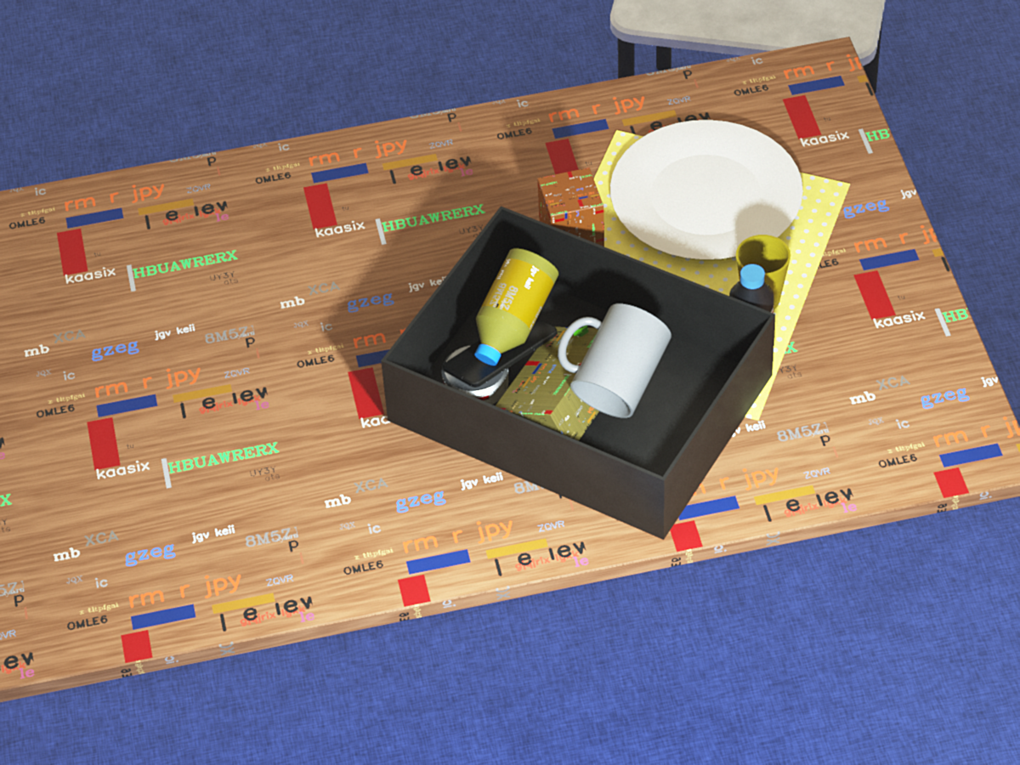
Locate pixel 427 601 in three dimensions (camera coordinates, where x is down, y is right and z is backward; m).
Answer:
(0.267, -0.100, -3.425)

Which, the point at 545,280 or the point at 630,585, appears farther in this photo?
the point at 630,585

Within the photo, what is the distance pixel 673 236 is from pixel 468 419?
455 mm

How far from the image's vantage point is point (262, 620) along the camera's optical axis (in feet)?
11.209

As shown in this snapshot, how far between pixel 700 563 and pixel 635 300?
921 mm

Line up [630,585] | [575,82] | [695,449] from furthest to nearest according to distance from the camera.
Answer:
[575,82], [630,585], [695,449]

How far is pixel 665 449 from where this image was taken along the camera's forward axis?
11.663ft

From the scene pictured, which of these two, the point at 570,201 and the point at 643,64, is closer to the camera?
the point at 570,201

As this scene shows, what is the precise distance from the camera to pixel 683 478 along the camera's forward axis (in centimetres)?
344.5

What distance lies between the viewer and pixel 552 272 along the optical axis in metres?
3.566

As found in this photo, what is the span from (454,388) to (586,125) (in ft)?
1.757

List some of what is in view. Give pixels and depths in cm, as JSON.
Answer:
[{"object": "bottle", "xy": [513, 303], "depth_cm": 353.5}, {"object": "plate", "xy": [705, 188], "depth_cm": 384.1}]

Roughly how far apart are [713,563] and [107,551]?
1289 mm

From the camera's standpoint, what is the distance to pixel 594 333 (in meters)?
3.564

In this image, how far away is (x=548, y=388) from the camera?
11.537 feet

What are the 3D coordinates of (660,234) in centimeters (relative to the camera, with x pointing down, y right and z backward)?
(-19.9, 20.3, -378.0)

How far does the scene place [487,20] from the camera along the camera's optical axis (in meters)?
5.304

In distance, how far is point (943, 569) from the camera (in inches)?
175.42
